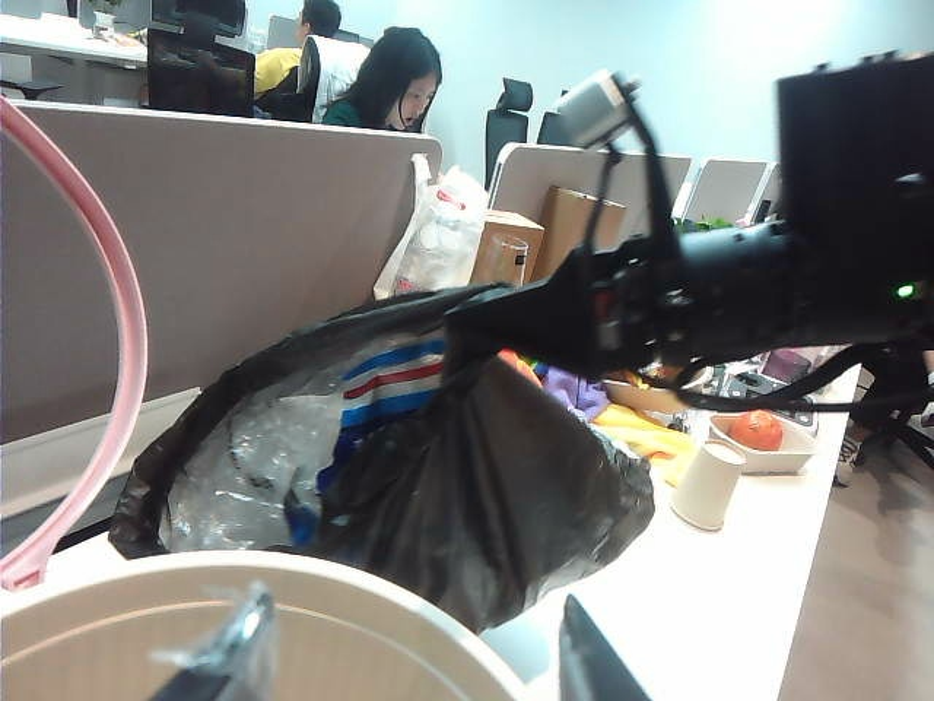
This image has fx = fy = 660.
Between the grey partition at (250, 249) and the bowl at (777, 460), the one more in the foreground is the grey partition.
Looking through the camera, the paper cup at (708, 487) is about 85 centimeters away.
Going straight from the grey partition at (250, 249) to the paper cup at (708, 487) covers 63 centimeters.
